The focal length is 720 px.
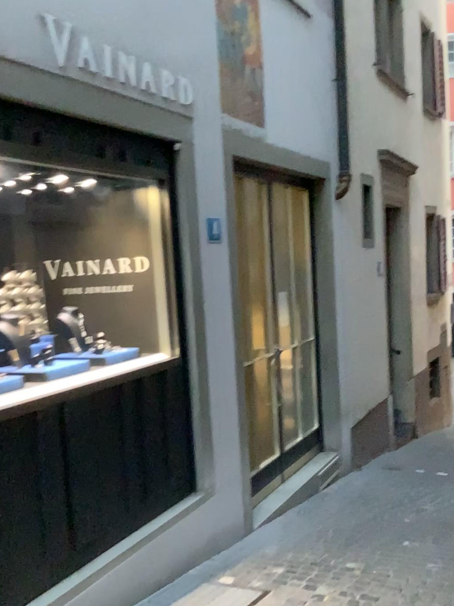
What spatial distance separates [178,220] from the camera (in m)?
4.30

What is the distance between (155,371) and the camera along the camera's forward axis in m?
4.01

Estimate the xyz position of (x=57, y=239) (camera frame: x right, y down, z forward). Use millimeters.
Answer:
(-1067, -393, 4565)

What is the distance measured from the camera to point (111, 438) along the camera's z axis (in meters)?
3.63

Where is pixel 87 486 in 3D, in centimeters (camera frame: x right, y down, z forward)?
(-67, 88, 344)

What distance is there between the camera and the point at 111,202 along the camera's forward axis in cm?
433

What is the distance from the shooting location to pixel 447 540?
15.6 feet

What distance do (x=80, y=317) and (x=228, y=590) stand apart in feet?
6.04

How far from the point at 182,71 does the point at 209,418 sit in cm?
208

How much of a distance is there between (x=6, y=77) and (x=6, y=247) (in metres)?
1.89

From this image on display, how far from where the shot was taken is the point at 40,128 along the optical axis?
3221 millimetres

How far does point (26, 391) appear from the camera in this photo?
10.2ft

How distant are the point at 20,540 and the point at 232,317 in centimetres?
219

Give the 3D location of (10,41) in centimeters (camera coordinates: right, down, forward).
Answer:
(-86, -104, 293)

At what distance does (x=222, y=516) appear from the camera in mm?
4600

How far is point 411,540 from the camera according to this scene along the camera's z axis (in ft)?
15.6
